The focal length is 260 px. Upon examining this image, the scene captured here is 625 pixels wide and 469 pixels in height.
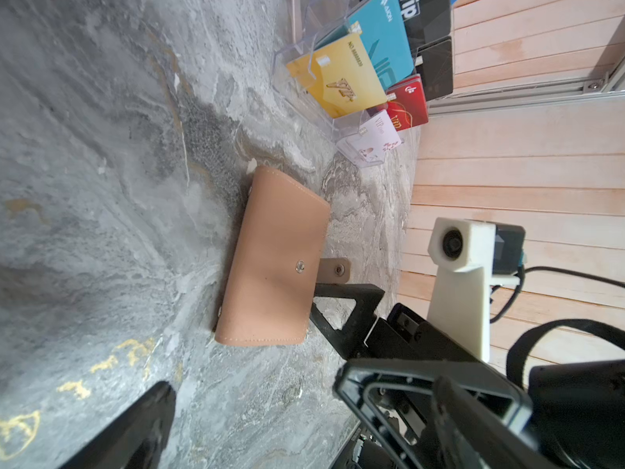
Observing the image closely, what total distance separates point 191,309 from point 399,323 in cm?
16.5

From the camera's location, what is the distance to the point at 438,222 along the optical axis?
191 mm

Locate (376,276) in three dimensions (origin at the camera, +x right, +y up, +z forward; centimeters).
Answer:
(11.8, -7.4, 49.6)

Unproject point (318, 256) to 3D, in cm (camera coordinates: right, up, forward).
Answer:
(0.4, -1.7, 20.9)

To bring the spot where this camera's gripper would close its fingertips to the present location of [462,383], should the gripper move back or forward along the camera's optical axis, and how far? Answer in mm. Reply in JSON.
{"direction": "forward", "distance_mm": 30}

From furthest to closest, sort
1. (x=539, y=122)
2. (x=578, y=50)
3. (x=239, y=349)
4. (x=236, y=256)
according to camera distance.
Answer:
1. (x=539, y=122)
2. (x=578, y=50)
3. (x=239, y=349)
4. (x=236, y=256)

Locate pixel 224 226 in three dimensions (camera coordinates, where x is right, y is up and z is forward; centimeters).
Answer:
(-5.5, 0.4, 16.2)

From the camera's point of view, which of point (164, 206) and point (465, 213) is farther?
point (465, 213)

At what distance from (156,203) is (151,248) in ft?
0.066

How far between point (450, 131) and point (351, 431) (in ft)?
2.460

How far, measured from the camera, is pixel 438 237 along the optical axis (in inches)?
7.54

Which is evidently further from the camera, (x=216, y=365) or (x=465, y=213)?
(x=465, y=213)

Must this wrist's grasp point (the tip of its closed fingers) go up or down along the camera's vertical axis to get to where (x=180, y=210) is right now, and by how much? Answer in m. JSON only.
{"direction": "up", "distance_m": 0.065}

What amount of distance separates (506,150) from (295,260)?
30.06 inches

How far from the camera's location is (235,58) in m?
0.158

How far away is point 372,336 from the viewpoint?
9.13 inches

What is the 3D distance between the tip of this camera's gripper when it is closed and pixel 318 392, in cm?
25.7

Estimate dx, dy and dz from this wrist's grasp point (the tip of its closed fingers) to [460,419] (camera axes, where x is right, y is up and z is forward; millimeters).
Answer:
(48, 3, -16)

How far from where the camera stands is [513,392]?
0.122 meters

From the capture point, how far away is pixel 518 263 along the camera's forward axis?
7.09 inches

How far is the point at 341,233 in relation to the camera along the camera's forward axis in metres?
0.327

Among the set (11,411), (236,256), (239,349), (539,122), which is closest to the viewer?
(11,411)

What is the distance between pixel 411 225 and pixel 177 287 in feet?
2.474

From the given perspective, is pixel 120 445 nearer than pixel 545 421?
Yes

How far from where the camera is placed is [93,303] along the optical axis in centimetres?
10.5

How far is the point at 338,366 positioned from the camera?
1.204 ft

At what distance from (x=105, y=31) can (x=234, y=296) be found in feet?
0.421
